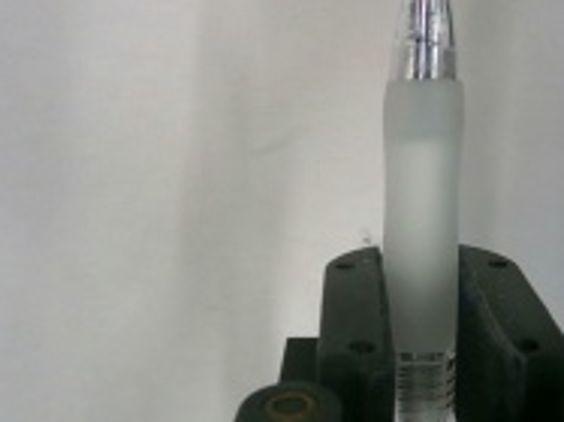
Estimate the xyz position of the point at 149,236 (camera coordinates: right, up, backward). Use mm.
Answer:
(-33, -7, -173)

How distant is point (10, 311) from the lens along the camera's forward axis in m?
0.174

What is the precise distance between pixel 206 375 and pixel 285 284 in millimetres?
31

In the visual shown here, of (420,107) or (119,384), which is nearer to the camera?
(420,107)

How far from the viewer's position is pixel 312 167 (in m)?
0.171

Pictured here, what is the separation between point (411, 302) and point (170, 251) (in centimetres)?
10.2

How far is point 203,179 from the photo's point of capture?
173 mm

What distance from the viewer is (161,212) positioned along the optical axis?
17.3 centimetres

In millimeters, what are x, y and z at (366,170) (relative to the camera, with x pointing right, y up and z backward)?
(22, 10, -170)

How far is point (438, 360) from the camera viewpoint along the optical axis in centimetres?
8.2

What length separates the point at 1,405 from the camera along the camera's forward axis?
0.568ft

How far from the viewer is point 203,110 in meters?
0.174

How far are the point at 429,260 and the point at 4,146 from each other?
0.133 m

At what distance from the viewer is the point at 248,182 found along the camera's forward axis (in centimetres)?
17.2

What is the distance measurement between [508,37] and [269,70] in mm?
63

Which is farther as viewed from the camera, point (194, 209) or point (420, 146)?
point (194, 209)

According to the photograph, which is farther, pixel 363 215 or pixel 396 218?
pixel 363 215

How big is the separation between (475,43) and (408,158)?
4.15 inches

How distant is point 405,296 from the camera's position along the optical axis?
81mm

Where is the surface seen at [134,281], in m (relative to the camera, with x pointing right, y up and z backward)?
(-0.037, -0.018, -0.172)

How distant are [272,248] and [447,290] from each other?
0.092m
